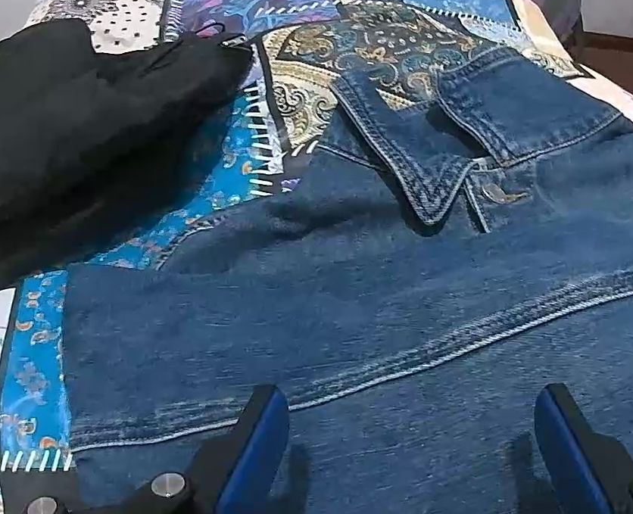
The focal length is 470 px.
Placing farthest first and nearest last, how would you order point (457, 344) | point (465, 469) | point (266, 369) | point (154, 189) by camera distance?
point (154, 189) > point (266, 369) > point (457, 344) > point (465, 469)

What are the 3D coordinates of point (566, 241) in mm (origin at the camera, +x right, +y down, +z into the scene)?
(108, -7, 182)

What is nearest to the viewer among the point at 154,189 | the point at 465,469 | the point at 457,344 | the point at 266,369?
the point at 465,469

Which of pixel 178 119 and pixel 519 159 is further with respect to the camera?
pixel 178 119

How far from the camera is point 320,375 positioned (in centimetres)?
17.4

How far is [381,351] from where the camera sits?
172mm

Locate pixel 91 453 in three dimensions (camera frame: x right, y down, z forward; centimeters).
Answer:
(-9.9, 8.0, 16.8)

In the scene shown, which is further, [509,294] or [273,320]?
[273,320]

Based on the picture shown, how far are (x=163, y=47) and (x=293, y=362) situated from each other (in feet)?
1.170

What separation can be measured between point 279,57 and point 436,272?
0.223 metres

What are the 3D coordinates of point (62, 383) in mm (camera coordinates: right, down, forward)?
(-163, 74, 253)

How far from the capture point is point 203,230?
251 mm

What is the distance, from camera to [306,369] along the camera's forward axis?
17.8cm

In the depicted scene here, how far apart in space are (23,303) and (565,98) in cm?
38.9

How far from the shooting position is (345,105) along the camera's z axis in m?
0.243

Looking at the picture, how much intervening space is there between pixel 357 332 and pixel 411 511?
0.075 m

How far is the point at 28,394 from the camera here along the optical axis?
246 millimetres

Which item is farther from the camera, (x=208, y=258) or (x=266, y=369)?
(x=208, y=258)

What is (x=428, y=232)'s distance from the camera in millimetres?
231

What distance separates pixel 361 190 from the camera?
9.31 inches

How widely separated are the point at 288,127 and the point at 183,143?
0.248 feet

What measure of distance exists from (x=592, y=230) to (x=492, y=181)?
0.063 metres

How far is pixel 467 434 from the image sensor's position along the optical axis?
0.461ft
